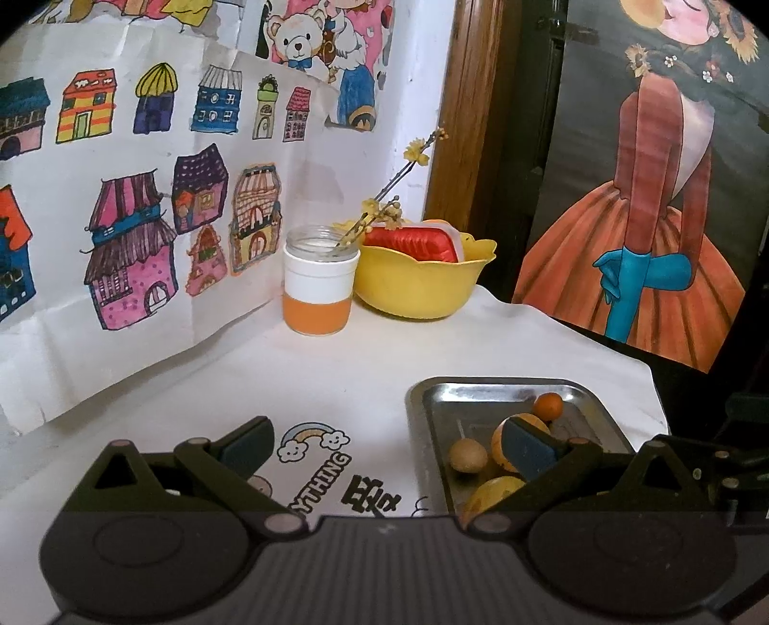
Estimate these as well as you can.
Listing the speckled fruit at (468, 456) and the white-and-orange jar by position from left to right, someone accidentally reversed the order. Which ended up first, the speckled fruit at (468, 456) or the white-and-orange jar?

The speckled fruit

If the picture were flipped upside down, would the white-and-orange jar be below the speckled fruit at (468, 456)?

Yes

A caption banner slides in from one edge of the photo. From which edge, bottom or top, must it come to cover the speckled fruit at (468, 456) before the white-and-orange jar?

Bottom

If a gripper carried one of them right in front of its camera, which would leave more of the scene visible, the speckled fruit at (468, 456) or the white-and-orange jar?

The speckled fruit

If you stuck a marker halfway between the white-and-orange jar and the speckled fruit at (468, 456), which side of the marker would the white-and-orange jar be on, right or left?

Left

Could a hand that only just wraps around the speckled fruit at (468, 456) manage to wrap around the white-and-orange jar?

No

